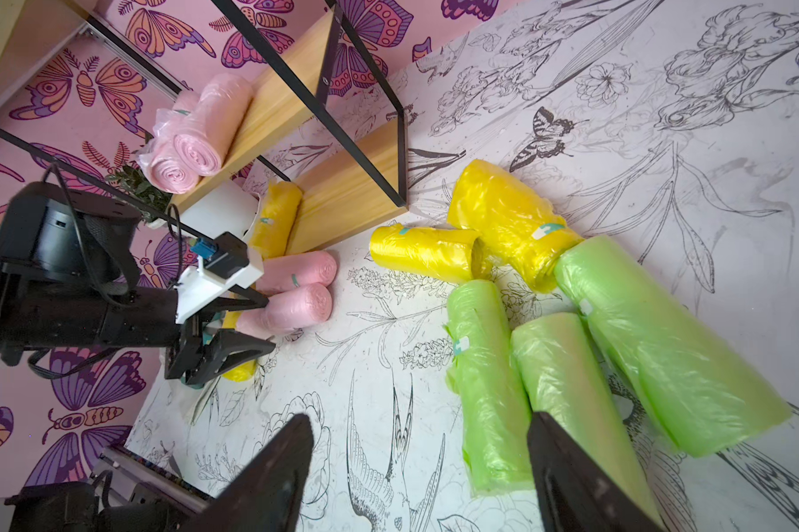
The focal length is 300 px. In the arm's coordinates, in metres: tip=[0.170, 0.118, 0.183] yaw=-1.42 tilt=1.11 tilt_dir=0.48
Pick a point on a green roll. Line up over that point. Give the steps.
Green roll: at (711, 403)
Going straight down, the gripper lands at: (549, 447)
Gap right in the picture ≈ 0.095 m
Gap up in the picture ≈ 0.017 m
Picture right, in the arm's axes = (cos(yaw), sin(yaw)) = (cos(-1.42), sin(-1.42)) = (0.150, -0.989)
Picture up, in the arm's axes = (-sin(yaw), cos(yaw)) = (0.989, 0.150)
Move = gap right × picture right + gap up × picture up = 0.095 × (0.150, -0.989) + 0.017 × (0.989, 0.150) = (0.031, -0.091) m
Goal = tip + move = (0.170, 0.118) + (0.031, -0.091) = (0.201, 0.027) m
Distance to move = √(0.031² + (-0.091)²) = 0.096 m
Lined up before moving (within 0.02 m)? 0.096 ≥ 0.02, so no
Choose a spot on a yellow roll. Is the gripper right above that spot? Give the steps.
Yellow roll: at (495, 205)
Going straight down, the gripper lands at: (549, 447)
Gap right in the picture ≈ 0.002 m
Gap up in the picture ≈ 0.177 m
Picture right, in the arm's axes = (cos(yaw), sin(yaw)) = (cos(-1.42), sin(-1.42)) = (0.150, -0.989)
Picture up, in the arm's axes = (-sin(yaw), cos(yaw)) = (0.989, 0.150)
Move = gap right × picture right + gap up × picture up = 0.002 × (0.150, -0.989) + 0.177 × (0.989, 0.150) = (0.175, 0.025) m
Goal = tip + move = (0.170, 0.118) + (0.175, 0.025) = (0.345, 0.143) m
Distance to move = √(0.175² + 0.025²) = 0.177 m
Lined up (within 0.02 m)? 0.177 ≥ 0.02, so no
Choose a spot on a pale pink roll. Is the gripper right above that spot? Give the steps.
Pale pink roll: at (205, 134)
Going straight down, the gripper lands at: (549, 447)
Gap right in the picture ≈ -0.253 m
Gap up in the picture ≈ 0.270 m
Picture right, in the arm's axes = (cos(yaw), sin(yaw)) = (cos(-1.42), sin(-1.42)) = (0.150, -0.989)
Picture up, in the arm's axes = (-sin(yaw), cos(yaw)) = (0.989, 0.150)
Move = gap right × picture right + gap up × picture up = -0.253 × (0.150, -0.989) + 0.270 × (0.989, 0.150) = (0.229, 0.291) m
Goal = tip + move = (0.170, 0.118) + (0.229, 0.291) = (0.399, 0.409) m
Distance to move = √(0.229² + 0.291²) = 0.370 m
Lined up (within 0.02 m)? 0.370 ≥ 0.02, so no
